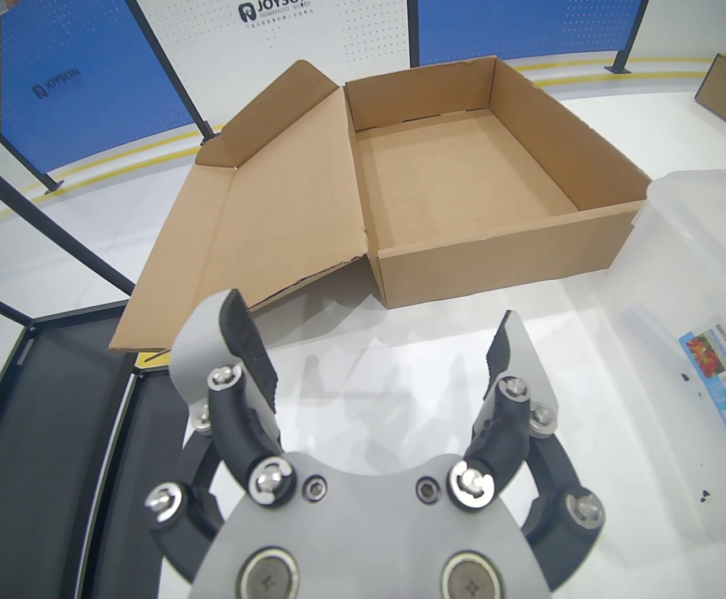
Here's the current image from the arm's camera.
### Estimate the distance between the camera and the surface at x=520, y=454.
6.4 centimetres

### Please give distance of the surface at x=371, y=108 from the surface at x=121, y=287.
50.7 centimetres

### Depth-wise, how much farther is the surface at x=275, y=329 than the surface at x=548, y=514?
18.4 centimetres

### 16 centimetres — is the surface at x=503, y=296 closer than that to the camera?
No

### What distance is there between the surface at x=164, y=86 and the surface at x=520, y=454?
183.7 centimetres

